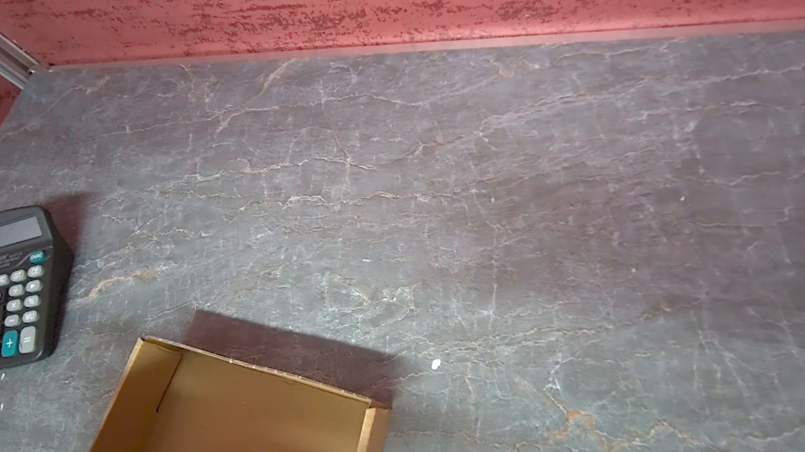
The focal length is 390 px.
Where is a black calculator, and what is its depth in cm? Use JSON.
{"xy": [15, 253], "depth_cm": 39.1}
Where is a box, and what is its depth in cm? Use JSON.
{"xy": [204, 411], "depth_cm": 31.0}
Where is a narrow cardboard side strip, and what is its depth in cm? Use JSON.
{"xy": [151, 364], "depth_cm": 30.8}
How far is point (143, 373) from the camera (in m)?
0.303
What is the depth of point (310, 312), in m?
0.317
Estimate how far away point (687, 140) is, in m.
0.287
